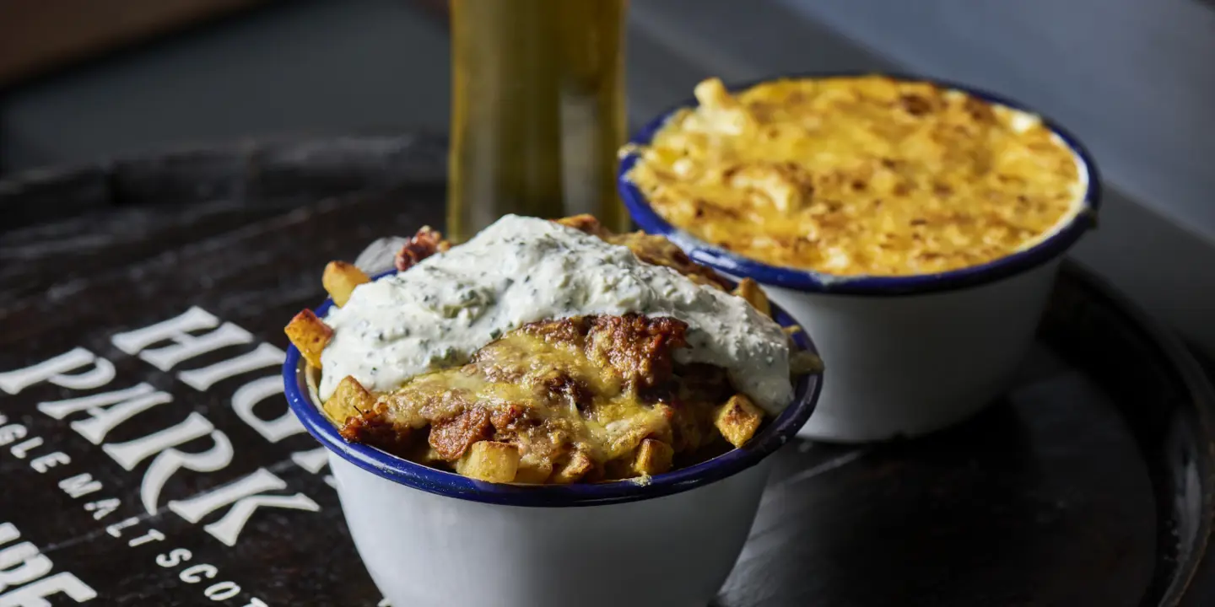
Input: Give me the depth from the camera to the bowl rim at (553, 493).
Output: Somewhere near 43.0 centimeters.
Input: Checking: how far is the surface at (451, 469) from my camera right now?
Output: The camera is 44.1 centimeters from the surface at (451, 469).
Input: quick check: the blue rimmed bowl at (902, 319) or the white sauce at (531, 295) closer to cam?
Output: The white sauce is closer to the camera.
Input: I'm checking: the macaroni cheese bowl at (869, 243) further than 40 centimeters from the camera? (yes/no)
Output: Yes
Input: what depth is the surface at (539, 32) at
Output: About 59.9 centimeters.
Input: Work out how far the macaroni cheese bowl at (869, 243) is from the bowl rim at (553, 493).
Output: Close to 14.9 centimeters.
